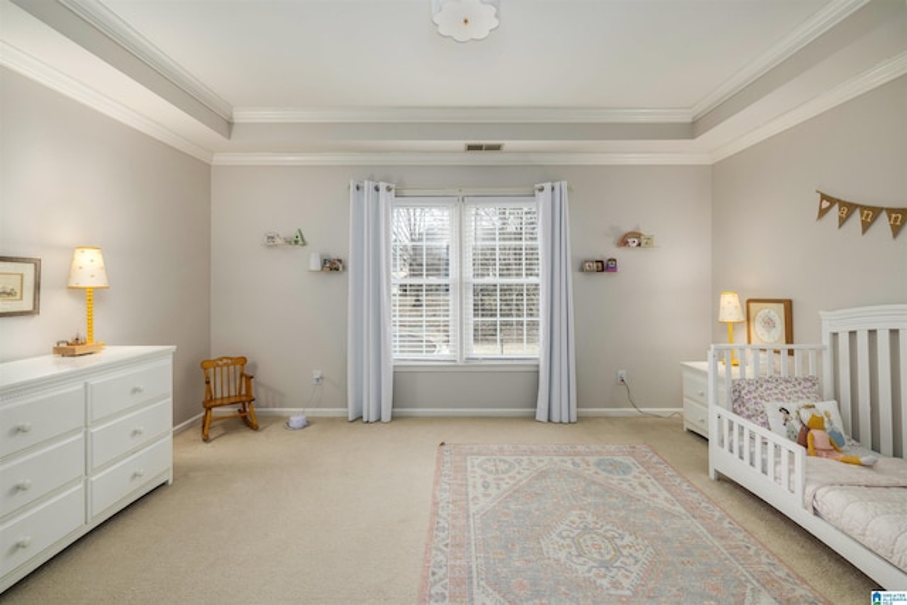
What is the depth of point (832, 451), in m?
2.23
